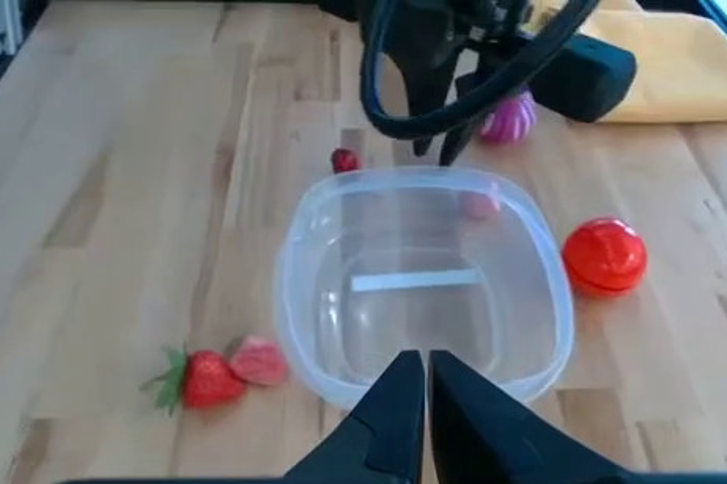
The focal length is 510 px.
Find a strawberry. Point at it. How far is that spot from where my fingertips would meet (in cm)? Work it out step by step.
Where the fingertips would meet: pixel (430, 372), depth ≈ 10.9 cm
Strawberry: pixel (257, 362), depth ≈ 30.3 cm
Ahead = object depth - fingertip depth = 30.3 - 10.9 = 19.4 cm
Right of the fingertips ≈ -8.4 cm
Down from the fingertips ≈ 2.7 cm
Straight-line distance = √(ahead² + right² + down²) = √(19.4² + (-8.4)² + 2.7²) = 21.3 cm
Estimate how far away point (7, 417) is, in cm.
28.9
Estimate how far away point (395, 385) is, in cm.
8.6
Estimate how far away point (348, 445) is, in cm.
6.6
